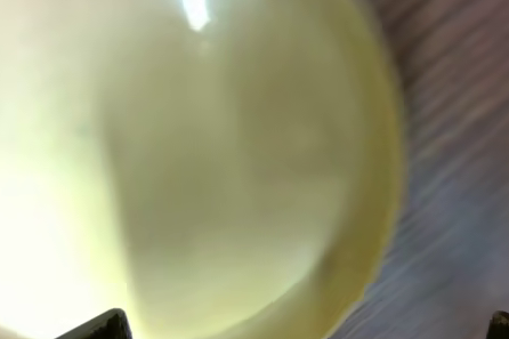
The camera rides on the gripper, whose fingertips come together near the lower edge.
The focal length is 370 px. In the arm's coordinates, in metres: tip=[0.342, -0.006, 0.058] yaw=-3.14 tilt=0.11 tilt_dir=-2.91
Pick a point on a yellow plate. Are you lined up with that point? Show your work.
Yellow plate: at (229, 162)
Where the gripper would land: (291, 226)
Offset right in the image: about -0.022 m
Offset up in the image: about 0.027 m
Image right, in the arm's axes = (cos(yaw), sin(yaw)) = (cos(-3.14), sin(-3.14)) = (-1.000, -0.002)
Image up, in the arm's axes = (-sin(yaw), cos(yaw)) = (0.002, -1.000)
Move = offset right * image right + offset up * image up = -0.022 * (-1.000, -0.002) + 0.027 * (0.002, -1.000) = (0.022, -0.027) m
Target = tip + move = (0.342, -0.006) + (0.022, -0.027) = (0.364, -0.033) m
Distance to move = sqrt(0.022^2 + (-0.027)^2) = 0.035 m
Lined up (within 0.02 m)? 0.035 >= 0.02, so no
